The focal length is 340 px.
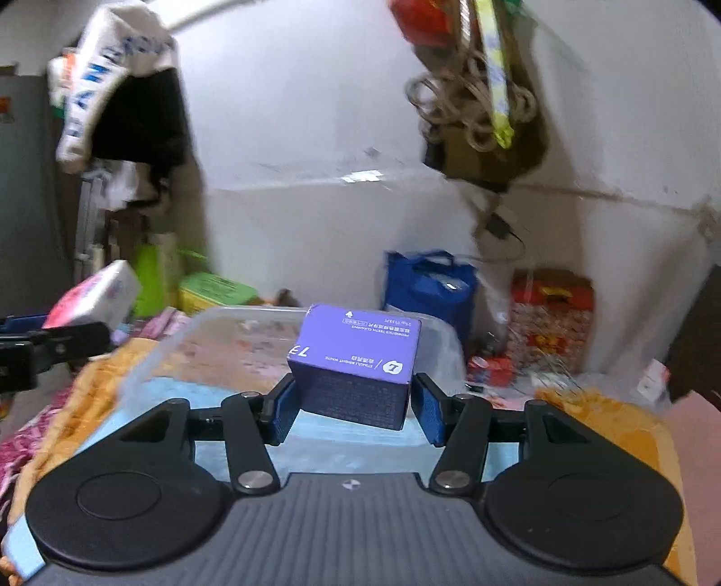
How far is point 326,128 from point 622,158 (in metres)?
0.866

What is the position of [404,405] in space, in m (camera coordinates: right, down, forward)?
(0.018, 0.040, 0.124)

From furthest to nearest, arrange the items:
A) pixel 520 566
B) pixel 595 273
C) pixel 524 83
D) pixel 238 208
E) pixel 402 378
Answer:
pixel 238 208
pixel 595 273
pixel 524 83
pixel 402 378
pixel 520 566

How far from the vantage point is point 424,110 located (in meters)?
0.638

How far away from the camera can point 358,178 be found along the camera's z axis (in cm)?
91.2

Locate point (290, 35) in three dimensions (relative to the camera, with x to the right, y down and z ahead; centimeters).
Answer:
(-20.2, -81.9, 78.0)

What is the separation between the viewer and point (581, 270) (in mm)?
815

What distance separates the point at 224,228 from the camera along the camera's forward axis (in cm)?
109.5

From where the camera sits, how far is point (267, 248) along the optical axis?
1077 mm

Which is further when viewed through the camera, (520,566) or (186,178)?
(186,178)

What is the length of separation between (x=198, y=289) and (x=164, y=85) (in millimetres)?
756

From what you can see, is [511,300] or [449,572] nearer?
[449,572]

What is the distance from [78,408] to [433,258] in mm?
1081

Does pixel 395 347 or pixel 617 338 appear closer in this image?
pixel 395 347

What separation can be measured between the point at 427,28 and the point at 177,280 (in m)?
1.120

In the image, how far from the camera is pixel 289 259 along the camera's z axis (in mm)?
1070

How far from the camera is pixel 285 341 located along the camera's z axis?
362 mm

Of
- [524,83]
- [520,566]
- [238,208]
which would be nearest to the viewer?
[520,566]

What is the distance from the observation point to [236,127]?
94.6 centimetres

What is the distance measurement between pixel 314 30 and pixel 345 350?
3.448 ft

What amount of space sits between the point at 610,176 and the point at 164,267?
141.5cm

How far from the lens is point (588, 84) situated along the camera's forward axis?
606 millimetres

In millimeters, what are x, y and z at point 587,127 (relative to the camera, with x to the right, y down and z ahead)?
(627, -473, 659)
